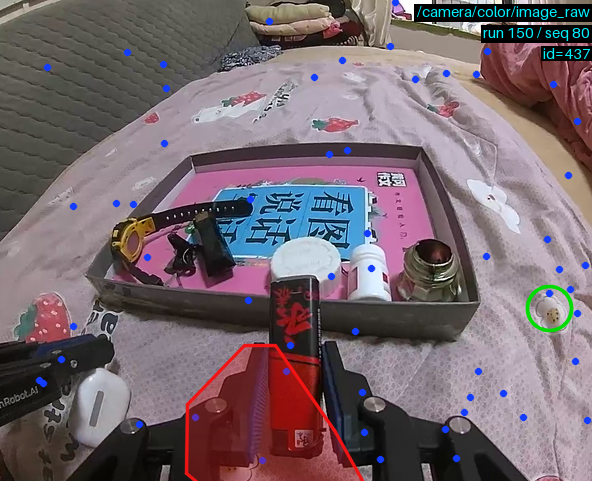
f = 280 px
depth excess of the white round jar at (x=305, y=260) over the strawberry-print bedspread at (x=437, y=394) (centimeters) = 6.9
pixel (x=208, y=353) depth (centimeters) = 17.1
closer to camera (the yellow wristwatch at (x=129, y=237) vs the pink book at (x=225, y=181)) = yellow wristwatch
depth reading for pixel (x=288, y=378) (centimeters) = 10.3
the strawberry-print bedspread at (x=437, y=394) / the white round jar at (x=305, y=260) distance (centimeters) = 12.0
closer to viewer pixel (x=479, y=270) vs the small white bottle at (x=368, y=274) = small white bottle at (x=368, y=274)
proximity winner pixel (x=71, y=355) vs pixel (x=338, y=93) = pixel (x=71, y=355)
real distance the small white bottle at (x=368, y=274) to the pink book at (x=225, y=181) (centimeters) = 23.9
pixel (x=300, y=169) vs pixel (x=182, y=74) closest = pixel (x=300, y=169)
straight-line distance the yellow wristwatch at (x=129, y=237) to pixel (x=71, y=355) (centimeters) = 13.7
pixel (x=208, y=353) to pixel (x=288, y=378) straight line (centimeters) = 9.1
